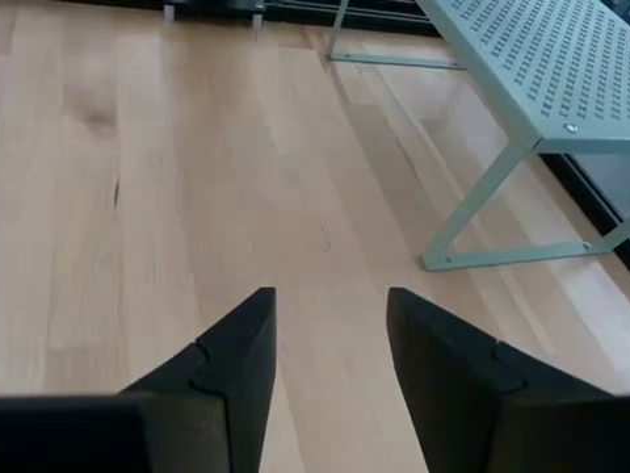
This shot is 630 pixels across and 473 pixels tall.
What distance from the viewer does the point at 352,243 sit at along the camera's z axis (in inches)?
14.57

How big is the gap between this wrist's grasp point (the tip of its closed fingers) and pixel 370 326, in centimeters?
22.5

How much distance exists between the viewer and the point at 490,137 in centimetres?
52.6

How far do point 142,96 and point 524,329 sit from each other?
408 millimetres

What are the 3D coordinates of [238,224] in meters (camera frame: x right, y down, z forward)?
(-0.064, -0.010, 0.350)

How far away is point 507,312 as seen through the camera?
0.370 metres

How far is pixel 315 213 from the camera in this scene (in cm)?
37.9

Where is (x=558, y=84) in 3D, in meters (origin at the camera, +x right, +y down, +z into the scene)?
(0.171, -0.107, 0.305)

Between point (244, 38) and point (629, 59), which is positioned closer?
point (629, 59)

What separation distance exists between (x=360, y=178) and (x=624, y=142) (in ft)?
0.687

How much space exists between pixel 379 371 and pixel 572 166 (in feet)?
1.203

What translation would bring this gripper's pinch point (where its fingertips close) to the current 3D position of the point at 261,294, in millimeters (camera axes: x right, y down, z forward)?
(-18, -5, -12)

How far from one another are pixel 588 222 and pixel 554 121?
263mm

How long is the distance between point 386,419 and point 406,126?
0.328 meters

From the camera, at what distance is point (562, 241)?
44.6 centimetres

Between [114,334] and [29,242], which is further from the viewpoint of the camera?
[29,242]

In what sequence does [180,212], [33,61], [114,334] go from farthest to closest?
[33,61]
[180,212]
[114,334]

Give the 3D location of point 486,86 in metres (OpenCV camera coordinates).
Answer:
(0.116, -0.102, 0.292)

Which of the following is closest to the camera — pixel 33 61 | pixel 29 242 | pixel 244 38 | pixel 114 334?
pixel 114 334

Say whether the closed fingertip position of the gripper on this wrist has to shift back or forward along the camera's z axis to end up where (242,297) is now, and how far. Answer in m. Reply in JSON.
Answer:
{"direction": "forward", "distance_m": 0.201}

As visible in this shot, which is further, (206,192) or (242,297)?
(206,192)

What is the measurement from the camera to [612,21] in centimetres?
42.1

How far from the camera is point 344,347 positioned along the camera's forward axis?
1.016 ft

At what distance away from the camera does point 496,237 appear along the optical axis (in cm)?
42.3

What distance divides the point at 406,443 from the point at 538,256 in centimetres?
24.0

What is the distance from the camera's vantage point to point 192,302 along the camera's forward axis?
11.74 inches

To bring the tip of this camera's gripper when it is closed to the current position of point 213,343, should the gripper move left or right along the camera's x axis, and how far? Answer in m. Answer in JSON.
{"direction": "left", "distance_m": 0.023}
